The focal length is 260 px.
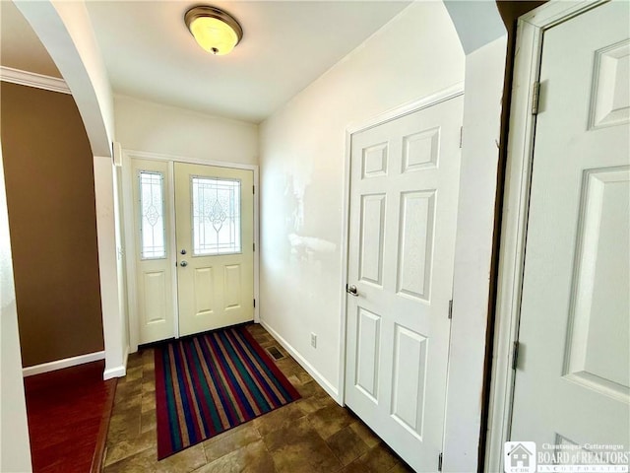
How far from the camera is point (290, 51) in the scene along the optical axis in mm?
1701

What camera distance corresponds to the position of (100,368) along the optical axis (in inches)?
91.4

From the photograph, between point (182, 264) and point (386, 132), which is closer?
point (386, 132)

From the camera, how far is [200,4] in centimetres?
133

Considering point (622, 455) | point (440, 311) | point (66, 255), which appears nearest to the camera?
point (622, 455)

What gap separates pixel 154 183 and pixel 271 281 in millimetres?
1585

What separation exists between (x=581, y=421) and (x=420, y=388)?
72 cm

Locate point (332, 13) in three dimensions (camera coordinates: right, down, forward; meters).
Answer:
(0.09, -1.18, 1.37)

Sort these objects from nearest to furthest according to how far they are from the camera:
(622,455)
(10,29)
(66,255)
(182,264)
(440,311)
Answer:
1. (622,455)
2. (440,311)
3. (10,29)
4. (66,255)
5. (182,264)

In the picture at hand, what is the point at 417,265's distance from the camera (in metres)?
1.35

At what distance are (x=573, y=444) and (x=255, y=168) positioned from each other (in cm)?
313

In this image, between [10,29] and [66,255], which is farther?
[66,255]

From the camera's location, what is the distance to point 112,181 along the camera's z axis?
2.07 m

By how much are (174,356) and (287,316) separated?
3.80 feet

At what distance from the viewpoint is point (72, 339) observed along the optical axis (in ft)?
7.67

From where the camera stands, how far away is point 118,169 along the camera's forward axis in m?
2.39

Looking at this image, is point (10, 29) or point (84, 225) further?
point (84, 225)

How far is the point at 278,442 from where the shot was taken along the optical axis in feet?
5.25

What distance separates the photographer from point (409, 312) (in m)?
1.40

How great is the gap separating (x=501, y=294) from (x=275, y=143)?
96.4 inches

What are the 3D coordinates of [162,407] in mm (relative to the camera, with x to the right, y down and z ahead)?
(-1092, 1227, 1863)

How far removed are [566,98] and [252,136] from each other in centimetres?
288

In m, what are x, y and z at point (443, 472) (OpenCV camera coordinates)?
(0.53, 0.98, 1.08)
